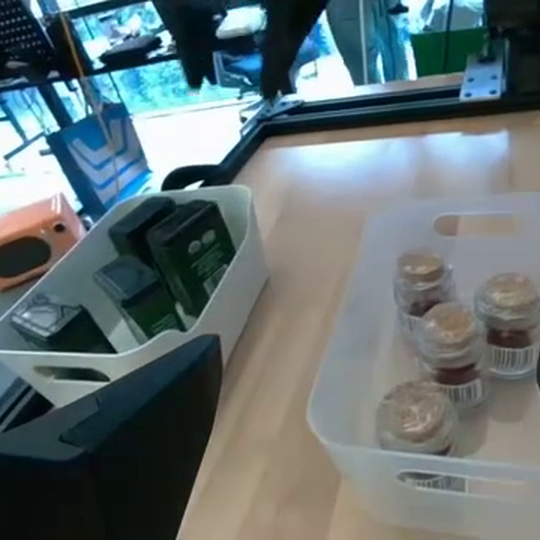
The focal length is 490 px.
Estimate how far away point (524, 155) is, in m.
0.519
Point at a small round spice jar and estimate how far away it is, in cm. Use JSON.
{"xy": [507, 302], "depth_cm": 27.5}
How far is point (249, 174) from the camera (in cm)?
63.7
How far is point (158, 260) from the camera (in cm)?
37.8
